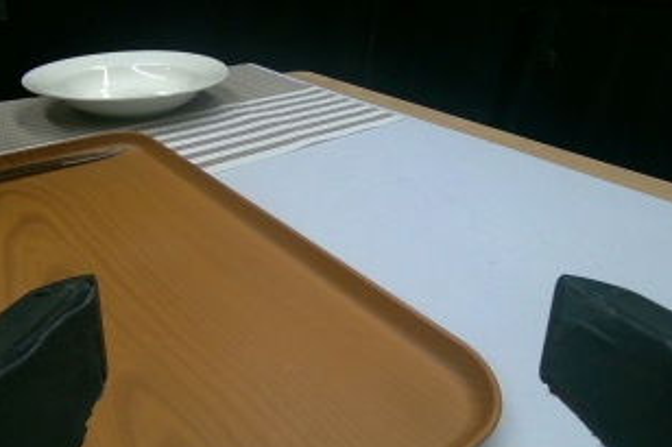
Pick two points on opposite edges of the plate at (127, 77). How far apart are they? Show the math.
True size ≈ 19.6 cm
Edge pixels: (22, 83), (219, 83)
Size in pixels = 219 − 22 = 197 px
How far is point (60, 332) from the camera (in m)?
0.071
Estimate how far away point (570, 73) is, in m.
0.985
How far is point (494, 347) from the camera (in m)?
0.231
